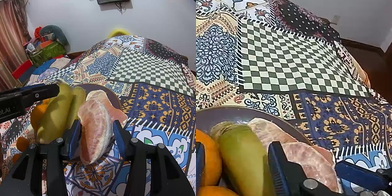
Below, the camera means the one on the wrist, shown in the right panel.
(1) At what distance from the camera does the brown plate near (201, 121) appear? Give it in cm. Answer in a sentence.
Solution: From the lens, the brown plate near (201, 121) is about 20 cm away.
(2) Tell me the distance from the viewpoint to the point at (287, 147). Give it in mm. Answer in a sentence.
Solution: The camera sees the point at (287, 147) at a depth of 183 mm.
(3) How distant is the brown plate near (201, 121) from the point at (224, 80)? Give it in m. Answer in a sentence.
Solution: Going straight from the point at (224, 80) to the brown plate near (201, 121) covers 0.09 m.
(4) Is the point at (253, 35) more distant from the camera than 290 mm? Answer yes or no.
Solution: yes
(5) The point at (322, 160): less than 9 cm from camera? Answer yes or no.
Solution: no
